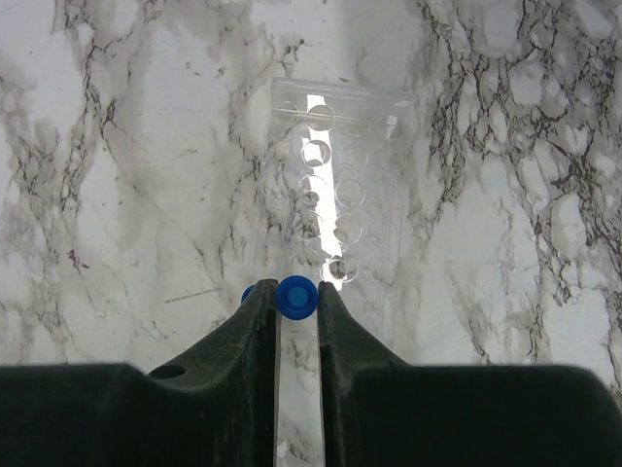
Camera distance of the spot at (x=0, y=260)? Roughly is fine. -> 9 inches
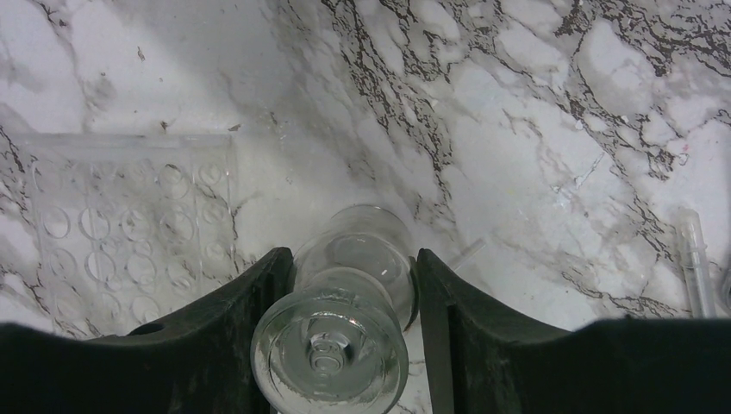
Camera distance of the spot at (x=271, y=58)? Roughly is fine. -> 6 inches
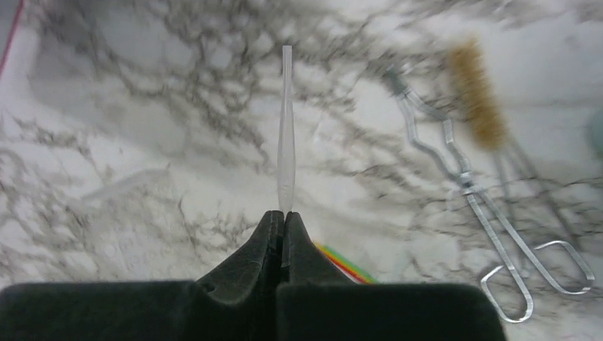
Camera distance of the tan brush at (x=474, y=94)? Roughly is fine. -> 11 inches
